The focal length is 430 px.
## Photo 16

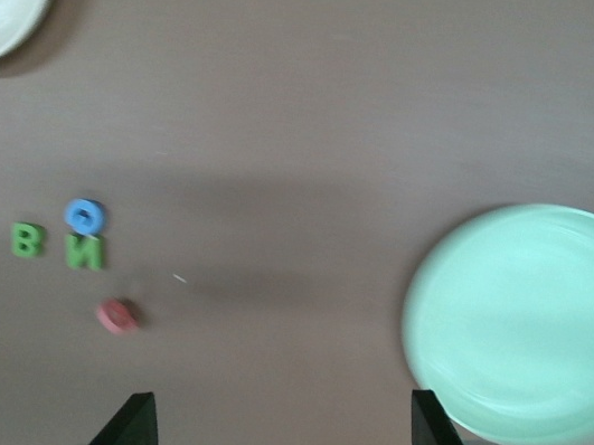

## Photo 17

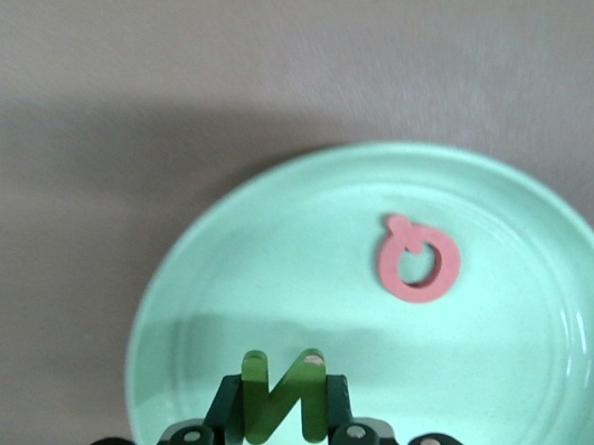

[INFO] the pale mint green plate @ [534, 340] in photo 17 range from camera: 0.179m
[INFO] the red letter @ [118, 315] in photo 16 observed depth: 0.394m
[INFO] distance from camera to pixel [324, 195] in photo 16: 0.366m
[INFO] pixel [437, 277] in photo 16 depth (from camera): 0.350m
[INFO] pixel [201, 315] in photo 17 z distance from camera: 0.175m
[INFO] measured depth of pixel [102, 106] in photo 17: 0.169m
